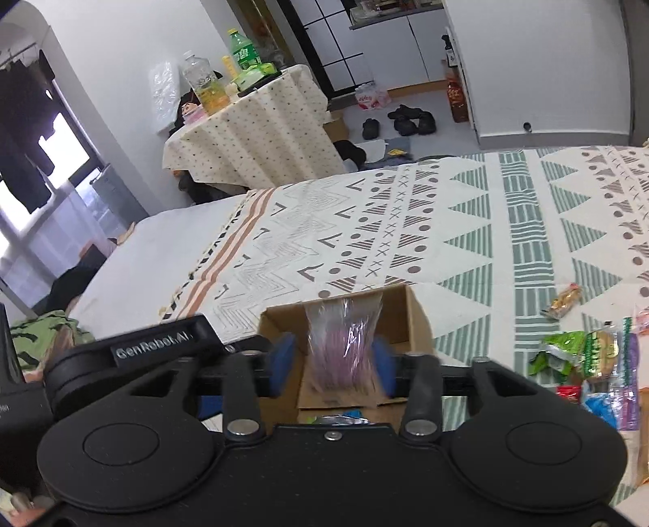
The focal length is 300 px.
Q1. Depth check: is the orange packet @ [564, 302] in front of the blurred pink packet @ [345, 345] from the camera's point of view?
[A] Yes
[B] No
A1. B

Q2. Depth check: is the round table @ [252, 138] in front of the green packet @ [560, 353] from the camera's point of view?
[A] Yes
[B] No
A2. B

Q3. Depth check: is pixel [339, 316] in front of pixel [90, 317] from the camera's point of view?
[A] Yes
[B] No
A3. A

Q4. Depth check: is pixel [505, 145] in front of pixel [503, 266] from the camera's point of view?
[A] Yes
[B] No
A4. B

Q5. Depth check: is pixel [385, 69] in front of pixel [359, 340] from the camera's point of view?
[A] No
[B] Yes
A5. A

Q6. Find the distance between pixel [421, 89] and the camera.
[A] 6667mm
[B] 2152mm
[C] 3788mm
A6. B

